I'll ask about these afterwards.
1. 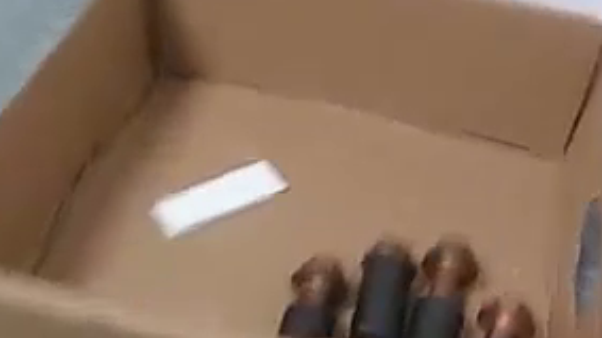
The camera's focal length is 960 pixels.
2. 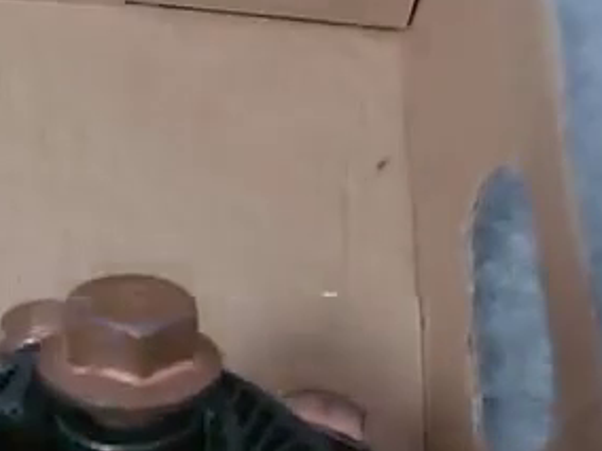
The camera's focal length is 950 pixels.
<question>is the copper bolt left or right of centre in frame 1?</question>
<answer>Right.</answer>
